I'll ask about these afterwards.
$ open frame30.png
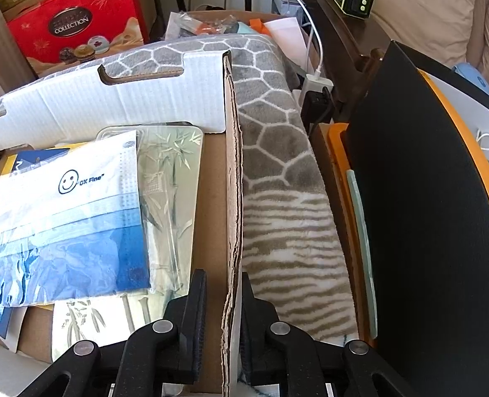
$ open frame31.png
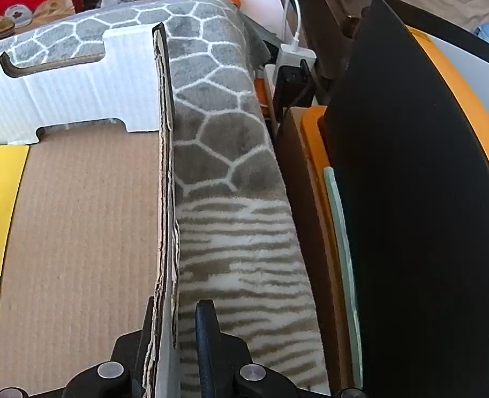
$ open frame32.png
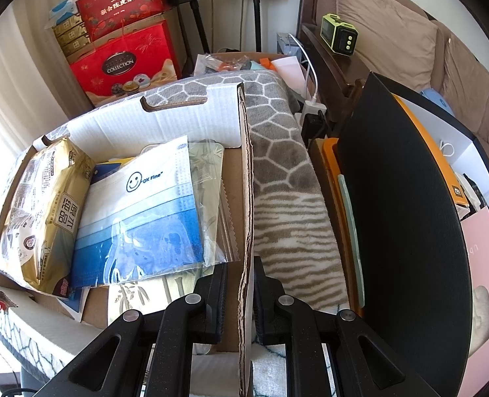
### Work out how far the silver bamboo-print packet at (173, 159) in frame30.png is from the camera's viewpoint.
approximately 14.9 centimetres

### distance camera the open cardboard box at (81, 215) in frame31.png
approximately 14.1 centimetres

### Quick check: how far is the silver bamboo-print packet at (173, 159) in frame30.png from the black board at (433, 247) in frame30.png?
approximately 16.2 centimetres

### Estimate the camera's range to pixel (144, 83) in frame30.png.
approximately 13.3 centimetres

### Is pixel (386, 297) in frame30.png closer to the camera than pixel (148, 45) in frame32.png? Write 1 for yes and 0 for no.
1

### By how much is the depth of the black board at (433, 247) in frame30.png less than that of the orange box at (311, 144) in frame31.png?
13.3 centimetres

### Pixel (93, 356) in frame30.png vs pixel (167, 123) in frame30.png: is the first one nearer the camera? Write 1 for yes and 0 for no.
1

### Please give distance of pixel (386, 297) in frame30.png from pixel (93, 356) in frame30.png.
approximately 17.8 centimetres

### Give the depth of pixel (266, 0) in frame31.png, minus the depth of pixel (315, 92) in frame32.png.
18.7 centimetres

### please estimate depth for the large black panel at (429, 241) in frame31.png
approximately 12.6 centimetres

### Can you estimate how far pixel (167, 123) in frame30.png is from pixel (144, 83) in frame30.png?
approximately 3.4 centimetres

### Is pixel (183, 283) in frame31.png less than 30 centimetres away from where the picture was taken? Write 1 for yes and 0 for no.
1

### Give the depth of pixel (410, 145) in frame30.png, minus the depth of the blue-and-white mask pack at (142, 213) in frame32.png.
2.1 centimetres

